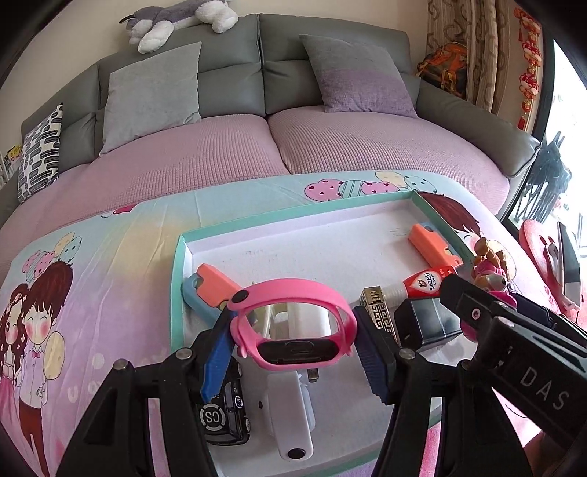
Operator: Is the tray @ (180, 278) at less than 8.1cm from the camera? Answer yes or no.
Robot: No
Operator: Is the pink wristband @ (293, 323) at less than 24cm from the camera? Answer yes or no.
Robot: Yes
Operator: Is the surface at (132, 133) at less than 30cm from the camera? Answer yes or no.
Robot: No
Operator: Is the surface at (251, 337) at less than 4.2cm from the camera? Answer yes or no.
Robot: No
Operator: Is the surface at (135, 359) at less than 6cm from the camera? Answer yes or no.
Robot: No
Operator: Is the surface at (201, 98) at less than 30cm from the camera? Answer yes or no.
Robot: No
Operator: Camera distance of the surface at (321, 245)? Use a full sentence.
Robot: From where the picture was taken, the surface at (321, 245) is about 23.3cm away.
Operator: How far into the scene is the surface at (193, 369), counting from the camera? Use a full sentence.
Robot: The depth of the surface at (193, 369) is 6.8cm.
